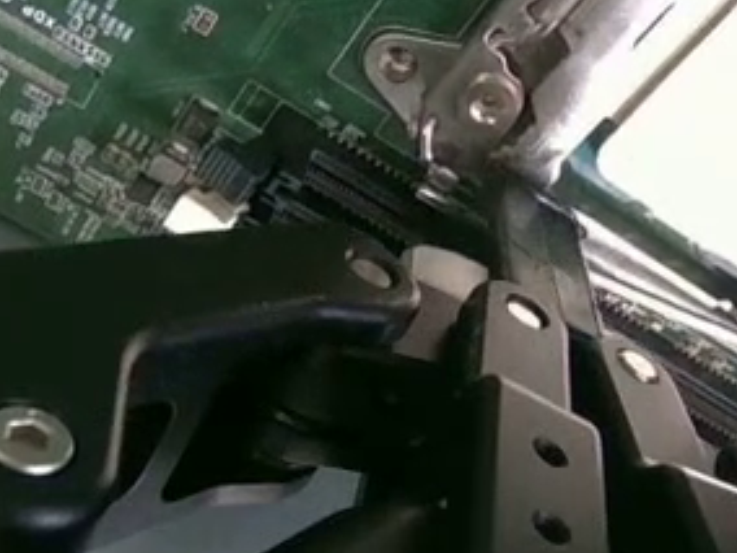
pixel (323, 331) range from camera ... 10.4 cm
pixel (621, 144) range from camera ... 14.3 cm
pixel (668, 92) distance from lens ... 13.7 cm
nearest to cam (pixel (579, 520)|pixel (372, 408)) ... pixel (579, 520)
